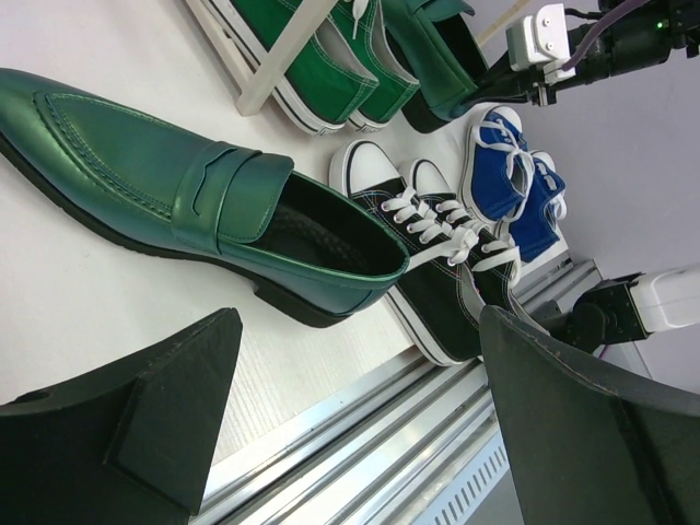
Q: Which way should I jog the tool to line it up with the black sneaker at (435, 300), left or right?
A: From what I can see, right.
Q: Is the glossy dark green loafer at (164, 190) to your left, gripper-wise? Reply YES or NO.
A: YES
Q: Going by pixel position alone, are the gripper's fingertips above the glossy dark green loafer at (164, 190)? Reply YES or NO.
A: NO.
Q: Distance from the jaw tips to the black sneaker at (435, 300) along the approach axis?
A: The black sneaker at (435, 300) is 15.8 centimetres ahead.
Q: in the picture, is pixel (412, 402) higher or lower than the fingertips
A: Pixel (412, 402) is lower in the picture.
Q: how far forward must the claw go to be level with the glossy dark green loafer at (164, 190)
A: 12.4 centimetres from the fingertips.
